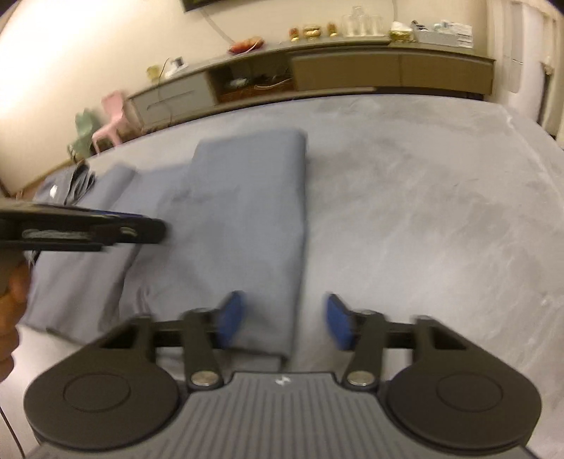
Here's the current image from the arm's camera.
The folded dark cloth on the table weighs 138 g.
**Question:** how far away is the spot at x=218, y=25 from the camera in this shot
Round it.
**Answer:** 1.3 meters

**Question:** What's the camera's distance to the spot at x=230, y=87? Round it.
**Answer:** 1.5 meters

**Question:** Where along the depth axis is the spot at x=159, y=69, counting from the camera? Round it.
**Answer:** 1.6 meters

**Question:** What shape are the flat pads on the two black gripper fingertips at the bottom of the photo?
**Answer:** They are rounded, like discs.

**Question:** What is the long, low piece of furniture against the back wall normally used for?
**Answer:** It is normally used for storing things and setting items on top.

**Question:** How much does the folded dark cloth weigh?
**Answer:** The folded dark cloth weighs 138 g.

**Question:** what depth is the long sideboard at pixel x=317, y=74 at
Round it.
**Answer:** 1.2 meters

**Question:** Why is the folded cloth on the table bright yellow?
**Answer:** It isn't yellow; it's dark blue-grey.

